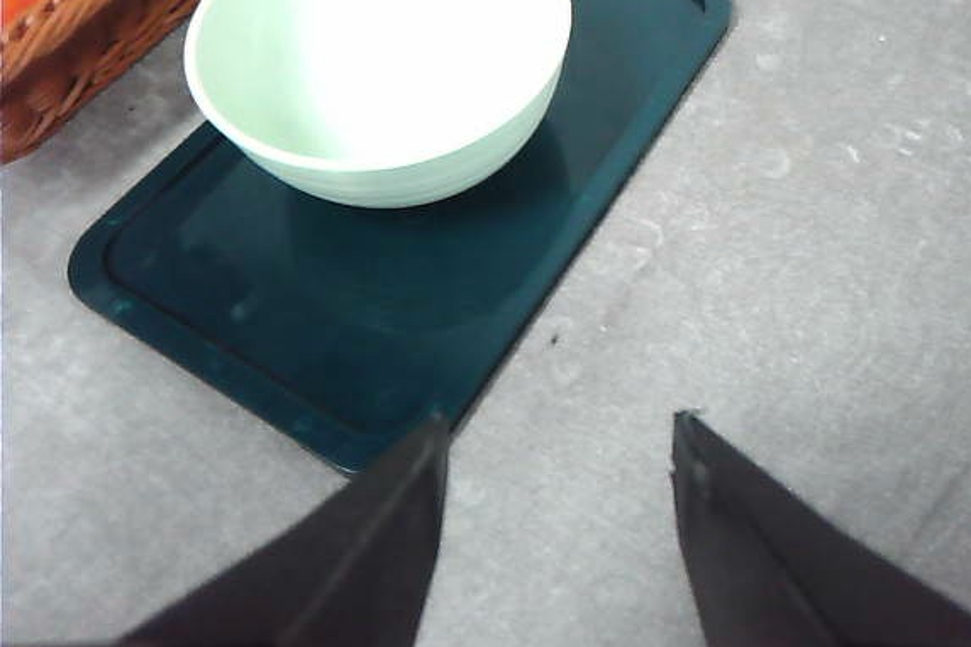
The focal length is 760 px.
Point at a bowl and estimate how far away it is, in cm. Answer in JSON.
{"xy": [375, 53], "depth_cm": 31.7}
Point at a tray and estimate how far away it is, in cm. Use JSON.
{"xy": [344, 320], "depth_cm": 27.3}
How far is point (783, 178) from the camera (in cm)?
30.4
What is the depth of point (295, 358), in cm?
26.6
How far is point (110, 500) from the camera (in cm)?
24.6
